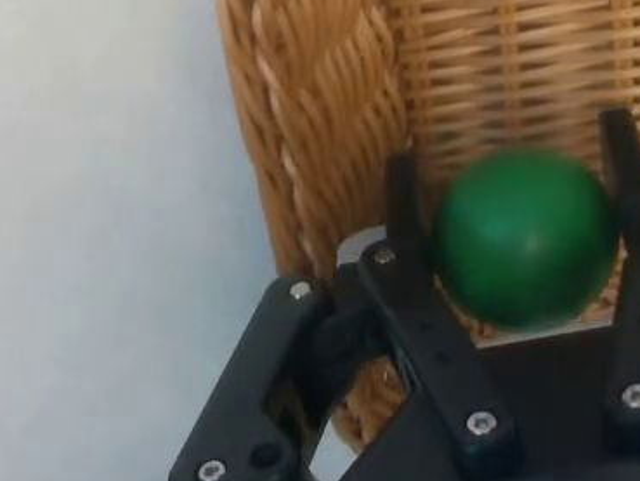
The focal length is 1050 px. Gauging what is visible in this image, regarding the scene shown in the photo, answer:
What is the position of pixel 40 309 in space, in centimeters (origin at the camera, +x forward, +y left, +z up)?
(38.7, 10.0, -2.5)

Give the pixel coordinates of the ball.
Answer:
[526,233]

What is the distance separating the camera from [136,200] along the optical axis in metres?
0.353

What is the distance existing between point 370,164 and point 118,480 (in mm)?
213

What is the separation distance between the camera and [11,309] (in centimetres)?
38.9

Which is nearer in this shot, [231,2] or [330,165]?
[231,2]

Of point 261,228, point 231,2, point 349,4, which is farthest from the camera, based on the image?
point 261,228

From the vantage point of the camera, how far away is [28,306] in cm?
38.7

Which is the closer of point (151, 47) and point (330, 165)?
point (330, 165)

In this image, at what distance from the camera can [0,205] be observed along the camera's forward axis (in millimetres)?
362

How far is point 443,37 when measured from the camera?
0.287m

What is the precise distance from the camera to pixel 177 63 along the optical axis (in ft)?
1.058

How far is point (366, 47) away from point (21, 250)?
0.511 ft

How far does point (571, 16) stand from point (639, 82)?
2.7cm

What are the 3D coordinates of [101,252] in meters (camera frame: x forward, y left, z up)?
(0.368, 0.074, -0.004)

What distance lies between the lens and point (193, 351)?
1.275ft

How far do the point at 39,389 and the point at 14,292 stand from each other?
4.7cm

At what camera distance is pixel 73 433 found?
16.64 inches
